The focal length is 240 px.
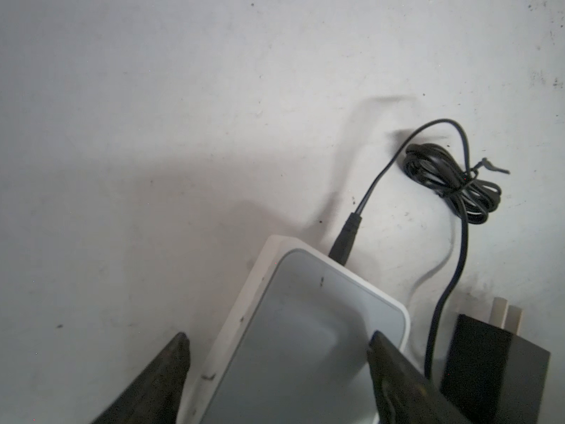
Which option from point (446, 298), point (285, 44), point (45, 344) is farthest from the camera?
point (446, 298)

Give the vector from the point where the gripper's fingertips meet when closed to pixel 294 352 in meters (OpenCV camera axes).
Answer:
(0.007, -0.001, -0.006)

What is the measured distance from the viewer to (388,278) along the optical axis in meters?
0.128

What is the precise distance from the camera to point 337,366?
9.4 centimetres

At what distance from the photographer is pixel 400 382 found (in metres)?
0.073

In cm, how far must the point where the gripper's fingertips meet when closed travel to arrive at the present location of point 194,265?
4.5

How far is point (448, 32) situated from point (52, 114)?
212 millimetres

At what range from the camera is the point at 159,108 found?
9.8 cm

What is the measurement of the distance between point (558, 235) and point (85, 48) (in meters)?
0.294

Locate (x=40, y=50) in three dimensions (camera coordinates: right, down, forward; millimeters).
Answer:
(-91, -57, 86)

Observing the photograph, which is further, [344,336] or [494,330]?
[494,330]

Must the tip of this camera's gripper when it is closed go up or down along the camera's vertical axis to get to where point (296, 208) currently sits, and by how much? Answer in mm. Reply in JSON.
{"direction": "up", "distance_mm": 50}

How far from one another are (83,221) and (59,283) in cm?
2.2

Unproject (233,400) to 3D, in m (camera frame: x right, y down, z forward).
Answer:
(-0.017, 0.060, 0.082)

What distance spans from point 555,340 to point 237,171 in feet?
0.777

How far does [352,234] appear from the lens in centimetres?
11.7

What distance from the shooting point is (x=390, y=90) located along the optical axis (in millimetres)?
133

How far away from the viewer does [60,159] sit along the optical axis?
8.7 centimetres

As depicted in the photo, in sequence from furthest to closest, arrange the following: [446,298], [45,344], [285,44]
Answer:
[446,298] > [285,44] > [45,344]

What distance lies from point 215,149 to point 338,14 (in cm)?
9.6

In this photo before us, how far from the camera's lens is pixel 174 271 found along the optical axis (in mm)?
98

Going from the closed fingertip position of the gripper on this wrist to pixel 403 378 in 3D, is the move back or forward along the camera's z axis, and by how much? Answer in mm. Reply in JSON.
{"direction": "back", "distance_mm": 23}

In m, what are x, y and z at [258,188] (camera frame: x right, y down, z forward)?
(-0.011, -0.010, 0.109)

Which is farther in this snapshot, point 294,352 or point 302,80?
point 302,80

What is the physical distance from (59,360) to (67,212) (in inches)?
1.98

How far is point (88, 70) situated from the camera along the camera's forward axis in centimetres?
9.1

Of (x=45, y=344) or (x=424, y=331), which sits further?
(x=424, y=331)
